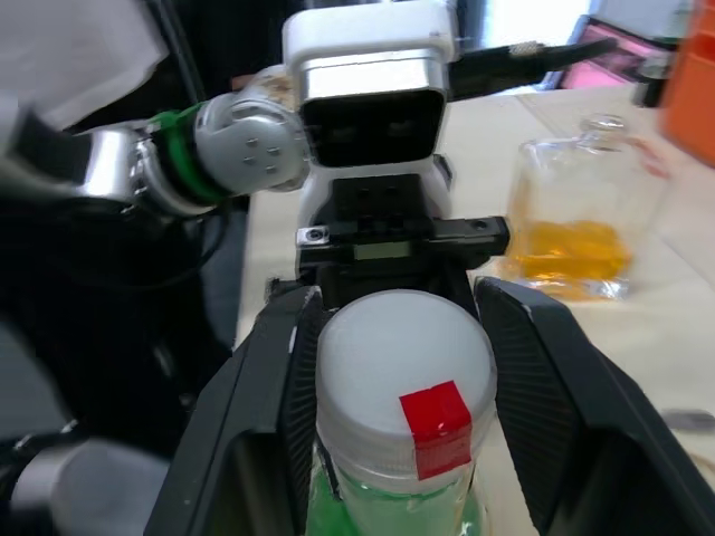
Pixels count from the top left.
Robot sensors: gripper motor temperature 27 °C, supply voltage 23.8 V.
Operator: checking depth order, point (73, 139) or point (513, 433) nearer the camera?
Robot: point (513, 433)
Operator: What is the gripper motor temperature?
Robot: 27 °C
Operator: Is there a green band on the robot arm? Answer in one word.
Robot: Yes
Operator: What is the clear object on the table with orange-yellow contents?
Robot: A clear glass container
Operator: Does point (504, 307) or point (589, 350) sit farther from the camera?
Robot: point (504, 307)
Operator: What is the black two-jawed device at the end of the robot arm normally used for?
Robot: It is used for gripping and holding objects.
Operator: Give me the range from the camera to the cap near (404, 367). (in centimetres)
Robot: 8.2 centimetres
